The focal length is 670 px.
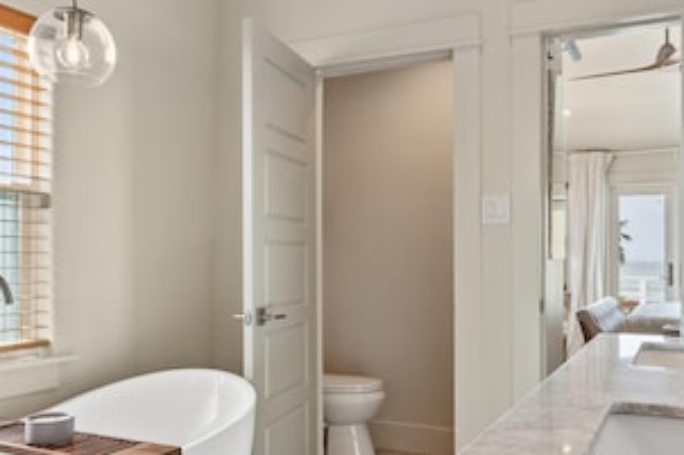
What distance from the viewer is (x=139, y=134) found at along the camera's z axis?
2925 millimetres

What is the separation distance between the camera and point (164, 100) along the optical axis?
3.07 m

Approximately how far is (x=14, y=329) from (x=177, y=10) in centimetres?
163

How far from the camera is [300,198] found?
2992 millimetres

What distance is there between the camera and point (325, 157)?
4277mm

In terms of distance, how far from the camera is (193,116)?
325 centimetres

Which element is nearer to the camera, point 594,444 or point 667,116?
point 594,444

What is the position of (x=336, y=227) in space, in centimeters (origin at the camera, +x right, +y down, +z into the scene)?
(-3, 1, 421)

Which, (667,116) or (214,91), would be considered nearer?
(214,91)

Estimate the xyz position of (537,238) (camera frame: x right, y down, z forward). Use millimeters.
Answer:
(781, 49, 2663)

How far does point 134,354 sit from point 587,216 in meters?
6.38

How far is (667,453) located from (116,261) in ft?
7.51

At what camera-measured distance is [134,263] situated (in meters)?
2.86

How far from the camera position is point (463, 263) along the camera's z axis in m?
2.81

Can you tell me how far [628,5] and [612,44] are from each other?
2.06 metres

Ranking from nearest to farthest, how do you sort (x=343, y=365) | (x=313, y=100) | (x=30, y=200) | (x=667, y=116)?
(x=30, y=200) → (x=313, y=100) → (x=343, y=365) → (x=667, y=116)

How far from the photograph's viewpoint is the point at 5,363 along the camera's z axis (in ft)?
7.59

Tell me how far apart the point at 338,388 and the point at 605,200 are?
5.54 meters

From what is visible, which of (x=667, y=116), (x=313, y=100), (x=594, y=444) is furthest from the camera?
(x=667, y=116)

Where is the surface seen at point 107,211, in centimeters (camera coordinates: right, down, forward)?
(-95, -6, 275)

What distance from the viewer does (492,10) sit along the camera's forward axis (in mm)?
2811

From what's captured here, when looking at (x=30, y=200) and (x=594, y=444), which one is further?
(x=30, y=200)

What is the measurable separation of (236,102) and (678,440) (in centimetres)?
276
